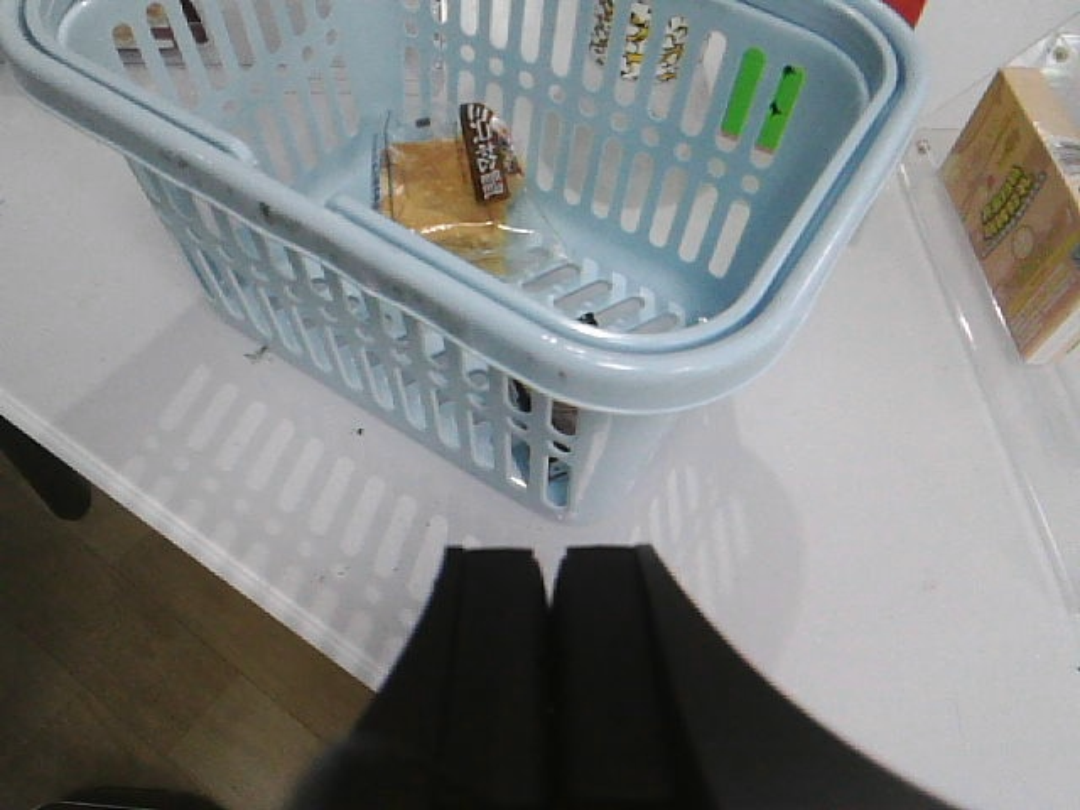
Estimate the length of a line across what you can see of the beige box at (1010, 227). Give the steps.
Actual size ≈ 15.1 cm
Edge pixels: (1010, 68), (1010, 329)
Size in the image = 329 − 68 = 261 px
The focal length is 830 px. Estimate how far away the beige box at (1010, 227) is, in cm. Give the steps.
Depth = focal length × actual size / size in the image = 830 × 15.1 / 261 = 48.0 cm
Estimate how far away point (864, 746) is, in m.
0.36
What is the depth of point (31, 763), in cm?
101.6
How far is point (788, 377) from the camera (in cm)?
46.1
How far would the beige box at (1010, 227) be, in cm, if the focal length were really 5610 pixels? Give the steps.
Depth = focal length × actual size / size in the image = 5610 × 15.1 / 261 = 324.6 cm
